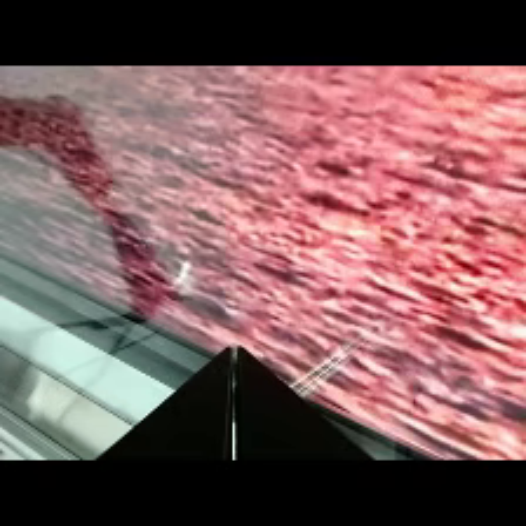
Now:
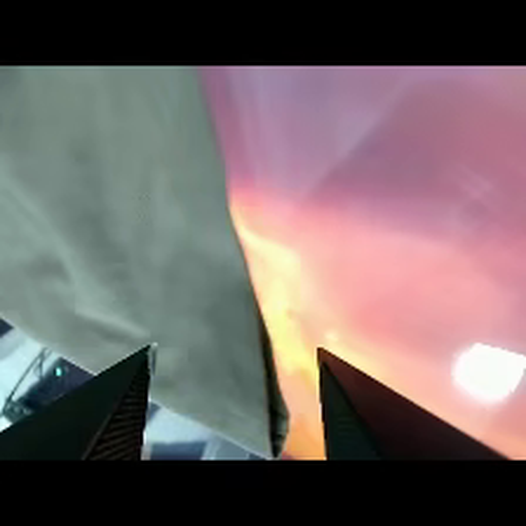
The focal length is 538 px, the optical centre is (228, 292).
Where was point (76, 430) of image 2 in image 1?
on the gripper
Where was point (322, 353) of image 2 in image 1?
on the gripper
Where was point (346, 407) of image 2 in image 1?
on the gripper
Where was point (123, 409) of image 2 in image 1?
on the gripper
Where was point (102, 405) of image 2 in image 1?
on the gripper
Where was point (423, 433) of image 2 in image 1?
on the gripper
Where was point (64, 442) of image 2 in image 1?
on the gripper
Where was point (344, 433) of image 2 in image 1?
on the gripper
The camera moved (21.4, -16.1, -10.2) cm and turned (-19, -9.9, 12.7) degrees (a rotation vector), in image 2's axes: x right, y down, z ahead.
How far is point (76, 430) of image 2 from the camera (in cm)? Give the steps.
Match in image 1: it moves with the camera, so can't triangulate
Depth ≈ 10.9 cm
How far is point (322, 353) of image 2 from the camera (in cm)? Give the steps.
Match in image 1: it moves with the camera, so can't triangulate
Depth ≈ 16.2 cm
